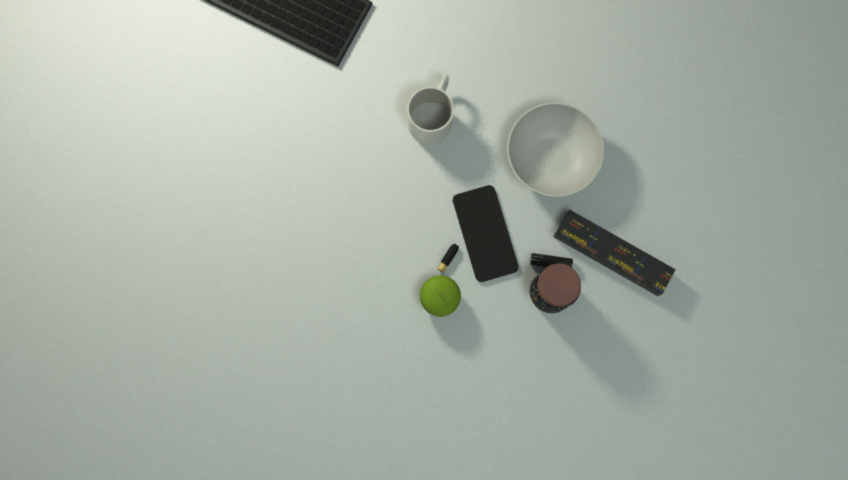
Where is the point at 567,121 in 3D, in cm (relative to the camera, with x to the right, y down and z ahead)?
(24.5, -20.2, 170.2)

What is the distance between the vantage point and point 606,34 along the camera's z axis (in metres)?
1.751

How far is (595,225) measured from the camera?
1661mm

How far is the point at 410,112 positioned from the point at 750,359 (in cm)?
70.5

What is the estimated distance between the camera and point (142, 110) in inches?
67.96

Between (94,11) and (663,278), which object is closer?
(663,278)

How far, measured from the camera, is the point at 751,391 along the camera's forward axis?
1654mm

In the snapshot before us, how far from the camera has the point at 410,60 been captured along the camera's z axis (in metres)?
1.742

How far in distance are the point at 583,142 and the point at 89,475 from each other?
0.989 m

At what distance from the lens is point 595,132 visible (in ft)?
5.489

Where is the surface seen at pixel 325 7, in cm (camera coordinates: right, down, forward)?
(-17.2, -40.5, 173.9)

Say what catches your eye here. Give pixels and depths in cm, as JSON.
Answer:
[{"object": "mug", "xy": [430, 113], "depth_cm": 172.3}, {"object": "bowl", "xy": [555, 149], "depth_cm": 171.4}]

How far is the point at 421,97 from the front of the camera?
168.6cm

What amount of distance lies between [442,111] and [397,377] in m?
0.462

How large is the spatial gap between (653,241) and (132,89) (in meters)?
0.934

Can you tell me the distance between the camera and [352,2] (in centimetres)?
174.1
